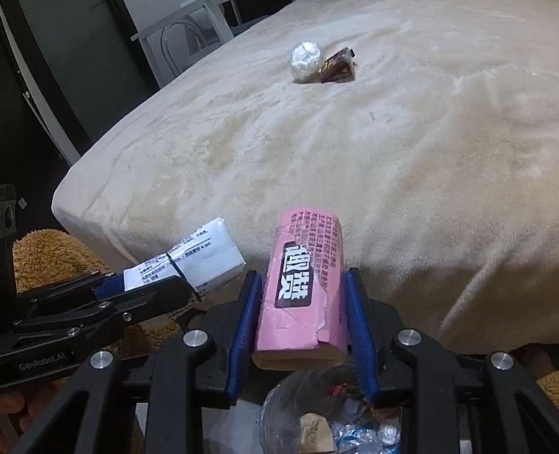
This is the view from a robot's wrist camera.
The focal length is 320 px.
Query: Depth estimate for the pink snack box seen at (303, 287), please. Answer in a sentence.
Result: The distance from the camera to the pink snack box seen at (303, 287) is 4.0 in.
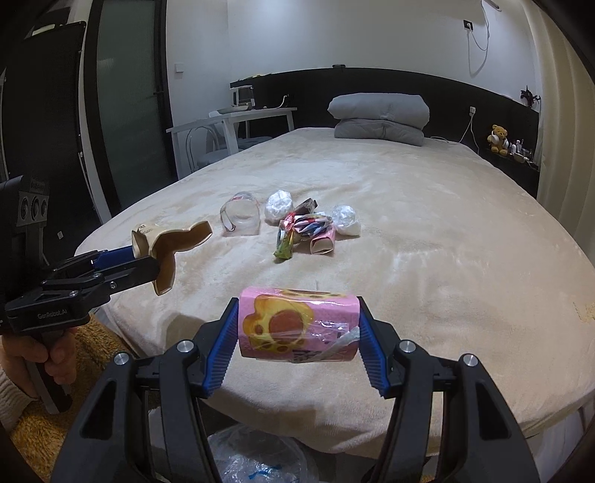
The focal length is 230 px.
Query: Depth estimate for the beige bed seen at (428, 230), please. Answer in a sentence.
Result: The distance from the camera to the beige bed seen at (428, 230) is 14.2 in.
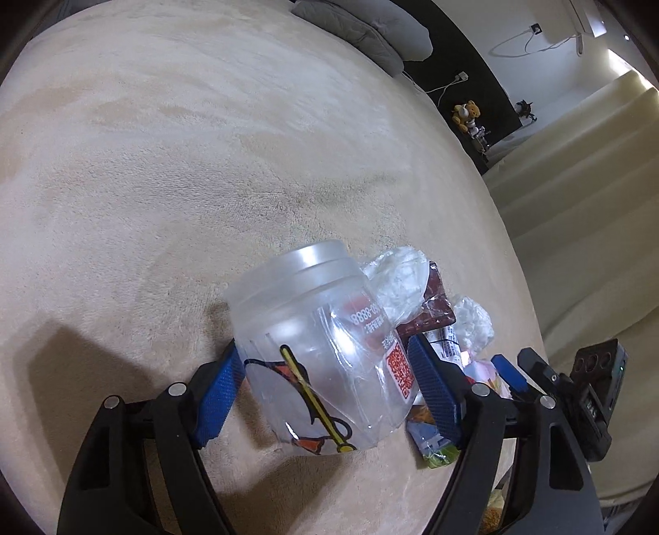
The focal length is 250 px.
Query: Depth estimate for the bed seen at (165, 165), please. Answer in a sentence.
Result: The distance from the camera to the bed seen at (165, 165) is 4.1 in.
